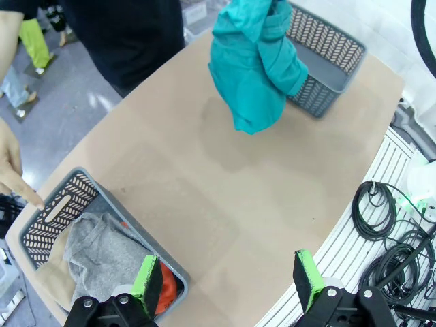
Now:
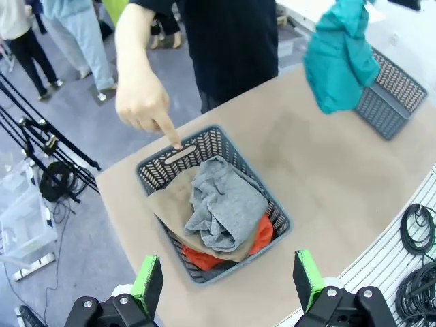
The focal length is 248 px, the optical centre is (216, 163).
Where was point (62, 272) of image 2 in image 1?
[35, 306]
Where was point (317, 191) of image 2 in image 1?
[230, 210]
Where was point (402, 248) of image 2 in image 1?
[358, 237]
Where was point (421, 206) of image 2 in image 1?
[374, 183]
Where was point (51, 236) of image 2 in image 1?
[13, 273]
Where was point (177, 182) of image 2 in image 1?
[56, 249]
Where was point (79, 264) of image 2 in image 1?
hidden
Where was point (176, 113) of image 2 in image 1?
[93, 110]
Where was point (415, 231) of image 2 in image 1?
[370, 213]
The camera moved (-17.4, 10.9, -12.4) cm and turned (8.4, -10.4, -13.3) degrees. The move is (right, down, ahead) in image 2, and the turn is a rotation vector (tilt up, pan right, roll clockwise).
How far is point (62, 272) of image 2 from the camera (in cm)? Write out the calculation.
Same point in image 1: (35, 306)
Lens distortion: too large to triangulate
Depth by eye ~ 133.9 cm
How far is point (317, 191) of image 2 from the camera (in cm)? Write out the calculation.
Same point in image 1: (230, 210)
Lens distortion: too large to triangulate
Depth by eye ~ 59.2 cm
